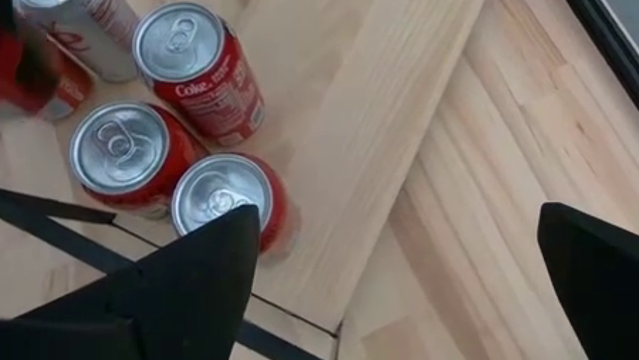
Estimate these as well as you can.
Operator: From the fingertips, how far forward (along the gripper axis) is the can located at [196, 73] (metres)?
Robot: Roughly 0.176 metres.
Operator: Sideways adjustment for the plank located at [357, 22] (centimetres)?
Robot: 1.6 centimetres left, roughly.
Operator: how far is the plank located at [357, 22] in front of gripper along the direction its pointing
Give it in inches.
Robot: Close to 13.5 inches.
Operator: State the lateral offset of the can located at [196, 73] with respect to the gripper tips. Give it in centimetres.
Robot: Just about 11.0 centimetres left.
